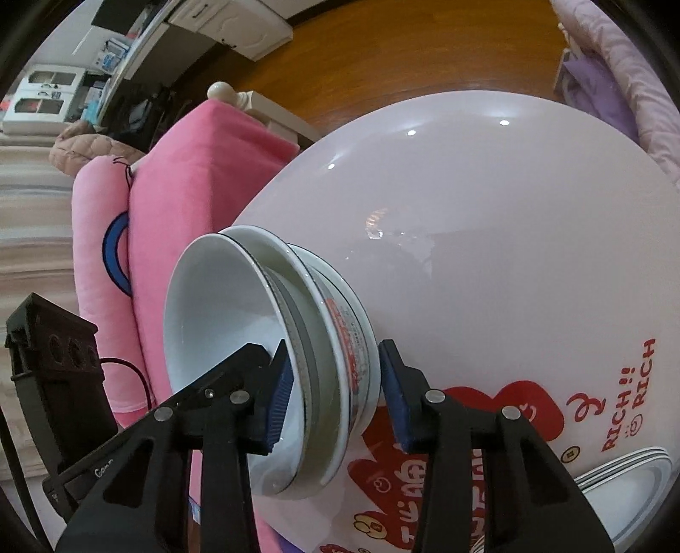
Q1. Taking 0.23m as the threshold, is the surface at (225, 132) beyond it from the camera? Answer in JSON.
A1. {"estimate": true}

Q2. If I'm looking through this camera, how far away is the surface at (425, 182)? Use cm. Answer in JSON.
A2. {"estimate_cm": 14}

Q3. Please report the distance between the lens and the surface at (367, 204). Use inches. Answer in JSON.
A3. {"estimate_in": 6}

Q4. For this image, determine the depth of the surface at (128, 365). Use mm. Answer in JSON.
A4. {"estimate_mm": 703}

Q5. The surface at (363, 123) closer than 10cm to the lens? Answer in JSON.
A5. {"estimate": false}

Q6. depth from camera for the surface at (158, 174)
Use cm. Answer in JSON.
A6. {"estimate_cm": 55}

